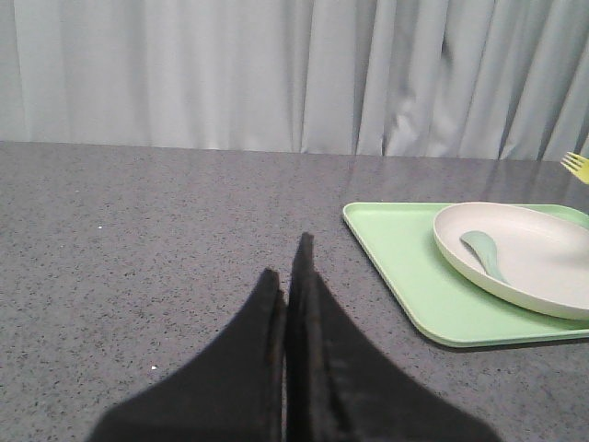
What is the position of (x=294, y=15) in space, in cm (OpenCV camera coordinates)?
(-0.2, -30.0, 73.4)

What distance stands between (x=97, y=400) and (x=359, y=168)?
57.7 cm

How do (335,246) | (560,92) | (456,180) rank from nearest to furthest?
(335,246), (456,180), (560,92)

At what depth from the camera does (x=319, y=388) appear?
0.069 m

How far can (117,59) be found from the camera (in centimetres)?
70.2

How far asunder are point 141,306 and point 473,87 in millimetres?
729

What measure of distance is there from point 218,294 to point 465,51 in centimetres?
66.0

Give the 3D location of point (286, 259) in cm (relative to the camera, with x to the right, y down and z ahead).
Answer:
(-0.9, 6.4, 49.0)

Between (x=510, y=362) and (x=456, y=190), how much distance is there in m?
0.403

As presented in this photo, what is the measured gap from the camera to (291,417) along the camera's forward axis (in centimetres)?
8.8

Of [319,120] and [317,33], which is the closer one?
[317,33]

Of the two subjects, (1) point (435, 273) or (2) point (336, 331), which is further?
(1) point (435, 273)

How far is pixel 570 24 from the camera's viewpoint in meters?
0.831

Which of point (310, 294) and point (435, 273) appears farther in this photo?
point (435, 273)

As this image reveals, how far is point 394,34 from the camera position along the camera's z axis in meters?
0.791

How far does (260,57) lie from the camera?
751mm

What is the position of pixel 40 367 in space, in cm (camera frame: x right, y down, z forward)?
(-18.1, 11.9, 32.3)

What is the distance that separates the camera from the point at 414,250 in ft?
1.751

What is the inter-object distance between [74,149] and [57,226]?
0.847 feet

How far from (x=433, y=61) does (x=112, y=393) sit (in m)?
0.738

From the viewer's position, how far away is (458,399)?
1.114 feet

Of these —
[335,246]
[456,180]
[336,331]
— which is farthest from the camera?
[456,180]

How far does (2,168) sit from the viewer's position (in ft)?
2.035
